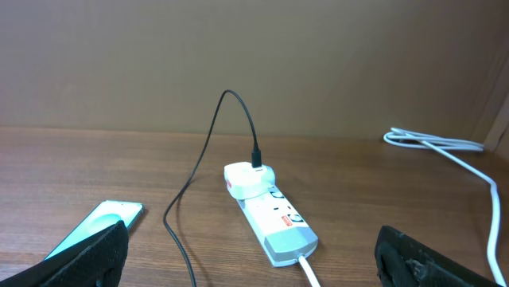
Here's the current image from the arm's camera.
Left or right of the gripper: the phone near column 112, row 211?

left

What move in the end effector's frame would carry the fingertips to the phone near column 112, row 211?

20.1 centimetres to the left, 17.1 centimetres down, 21.9 centimetres forward

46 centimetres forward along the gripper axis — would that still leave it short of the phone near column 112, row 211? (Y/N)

N

